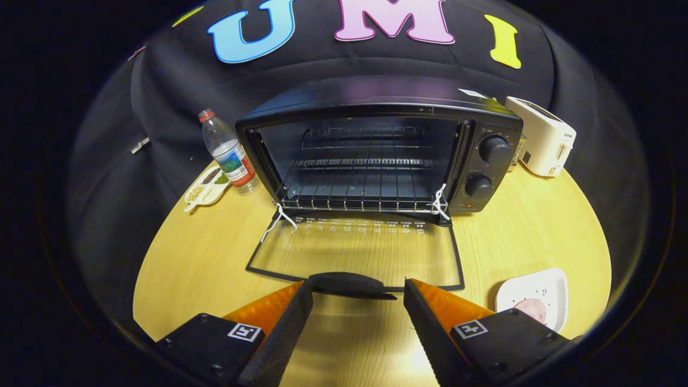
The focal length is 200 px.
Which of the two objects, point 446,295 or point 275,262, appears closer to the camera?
point 446,295

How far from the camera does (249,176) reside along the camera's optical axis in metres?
0.359

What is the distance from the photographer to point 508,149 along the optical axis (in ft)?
0.488

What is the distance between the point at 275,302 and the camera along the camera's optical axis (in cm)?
10.4

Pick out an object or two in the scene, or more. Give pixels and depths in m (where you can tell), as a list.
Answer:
- round wooden table (531, 219)
- water bottle (227, 153)
- small snack packet (207, 187): 0.406 m
- white pop-up toaster (543, 135)
- black toaster oven (379, 153)
- white square plate (533, 292)

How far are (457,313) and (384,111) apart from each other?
18.5 cm

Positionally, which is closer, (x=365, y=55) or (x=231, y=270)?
(x=231, y=270)

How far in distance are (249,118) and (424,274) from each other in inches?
12.13

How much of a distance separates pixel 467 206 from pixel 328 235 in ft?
0.698

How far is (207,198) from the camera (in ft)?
1.247

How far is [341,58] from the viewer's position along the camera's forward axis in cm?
44.7

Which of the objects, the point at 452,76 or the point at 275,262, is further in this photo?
the point at 452,76

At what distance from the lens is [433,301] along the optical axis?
9.8cm

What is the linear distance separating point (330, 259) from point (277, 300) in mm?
156

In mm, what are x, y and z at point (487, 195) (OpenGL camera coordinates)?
(185, -2, -204)

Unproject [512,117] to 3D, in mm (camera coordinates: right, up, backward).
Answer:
(171, 93, -128)

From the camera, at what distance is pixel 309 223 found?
0.310m

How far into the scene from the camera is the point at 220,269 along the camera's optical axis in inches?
10.24
